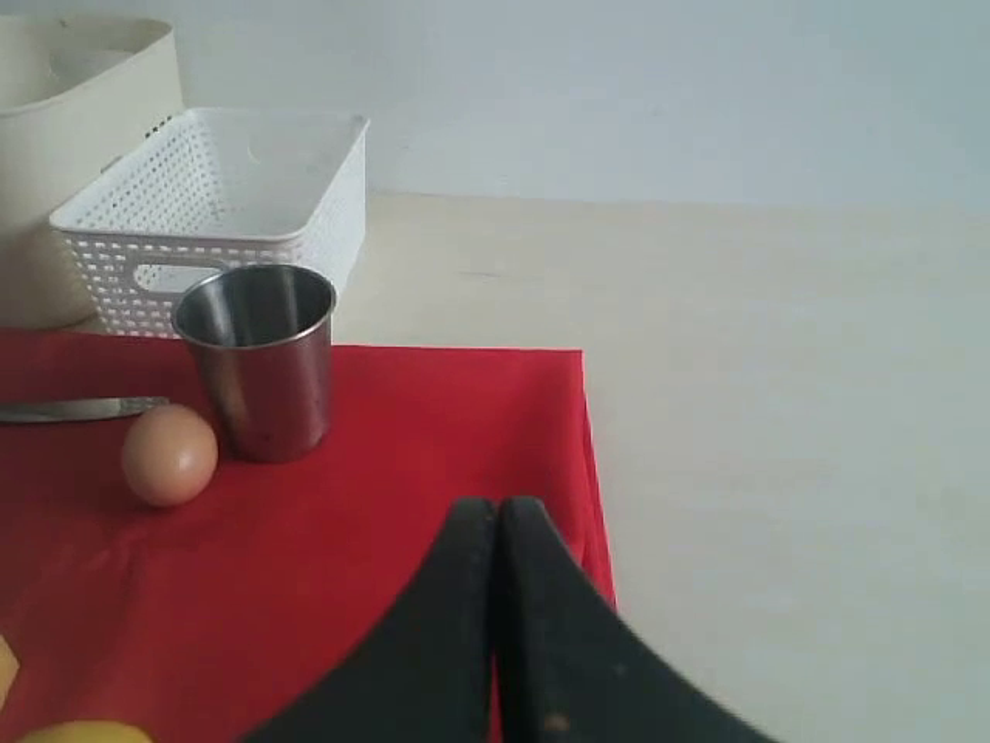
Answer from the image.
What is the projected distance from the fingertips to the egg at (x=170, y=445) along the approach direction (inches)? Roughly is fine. About 9 inches
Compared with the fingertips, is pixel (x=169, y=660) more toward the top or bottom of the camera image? Bottom
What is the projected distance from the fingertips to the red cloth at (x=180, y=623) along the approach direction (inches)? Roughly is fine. About 6 inches
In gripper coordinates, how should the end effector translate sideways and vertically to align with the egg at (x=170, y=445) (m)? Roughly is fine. 0.15 metres left, 0.10 metres down
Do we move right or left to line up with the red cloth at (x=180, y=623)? Left
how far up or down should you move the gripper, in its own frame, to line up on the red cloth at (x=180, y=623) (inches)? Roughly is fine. 6 inches down
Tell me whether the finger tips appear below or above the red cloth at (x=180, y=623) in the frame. Above
